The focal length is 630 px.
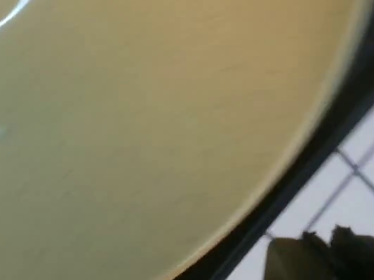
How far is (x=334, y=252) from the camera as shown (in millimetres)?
113

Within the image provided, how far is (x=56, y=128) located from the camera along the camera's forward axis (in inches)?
7.09

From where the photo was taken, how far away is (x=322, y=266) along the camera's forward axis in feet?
0.351

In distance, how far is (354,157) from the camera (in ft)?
0.976

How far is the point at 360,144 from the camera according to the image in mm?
298

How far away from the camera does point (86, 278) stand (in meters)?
0.154

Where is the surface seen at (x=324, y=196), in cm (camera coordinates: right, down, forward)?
(5.9, 2.5, 29.2)

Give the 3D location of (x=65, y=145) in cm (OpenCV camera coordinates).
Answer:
(-3.4, 0.2, 17.8)

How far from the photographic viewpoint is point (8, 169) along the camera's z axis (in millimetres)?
174

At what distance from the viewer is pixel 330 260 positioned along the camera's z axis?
11.0cm

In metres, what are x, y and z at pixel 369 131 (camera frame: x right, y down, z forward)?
(0.080, -0.004, 0.300)

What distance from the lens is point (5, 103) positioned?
0.184 meters
